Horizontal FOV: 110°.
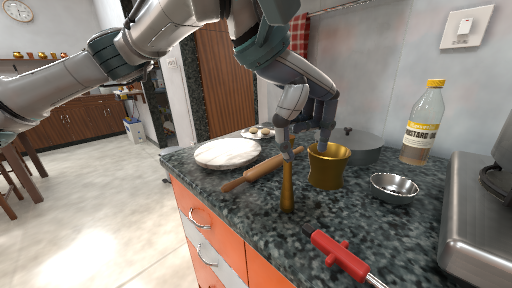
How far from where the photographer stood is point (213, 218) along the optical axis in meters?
0.518

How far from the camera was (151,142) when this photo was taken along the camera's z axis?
3.351 m

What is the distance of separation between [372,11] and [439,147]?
48.7 cm

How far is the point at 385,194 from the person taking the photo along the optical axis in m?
0.385

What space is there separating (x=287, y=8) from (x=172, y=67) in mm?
1981

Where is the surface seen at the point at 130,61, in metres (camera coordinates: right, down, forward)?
(-0.238, -0.157, 0.345)

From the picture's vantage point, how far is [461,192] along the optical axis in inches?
11.71

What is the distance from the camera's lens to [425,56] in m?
0.537

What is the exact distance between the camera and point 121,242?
136.3 centimetres

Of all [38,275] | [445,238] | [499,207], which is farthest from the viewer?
[38,275]

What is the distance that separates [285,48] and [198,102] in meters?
1.716

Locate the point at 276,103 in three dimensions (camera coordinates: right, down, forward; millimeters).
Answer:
(112, -221, 990)

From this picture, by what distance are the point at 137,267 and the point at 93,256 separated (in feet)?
1.232

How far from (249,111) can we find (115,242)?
1.709 m

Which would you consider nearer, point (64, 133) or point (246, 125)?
point (246, 125)

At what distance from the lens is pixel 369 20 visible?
60.5 centimetres

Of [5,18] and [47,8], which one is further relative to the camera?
[47,8]

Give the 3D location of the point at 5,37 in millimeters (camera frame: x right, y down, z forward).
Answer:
(-3947, -1678, 2860)

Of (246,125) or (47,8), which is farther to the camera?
(47,8)

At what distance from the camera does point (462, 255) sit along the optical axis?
0.703 feet

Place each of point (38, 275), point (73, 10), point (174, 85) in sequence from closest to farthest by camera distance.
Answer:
point (38, 275), point (174, 85), point (73, 10)

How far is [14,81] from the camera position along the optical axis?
0.316m

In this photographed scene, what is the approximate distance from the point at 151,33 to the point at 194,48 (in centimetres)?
159.4
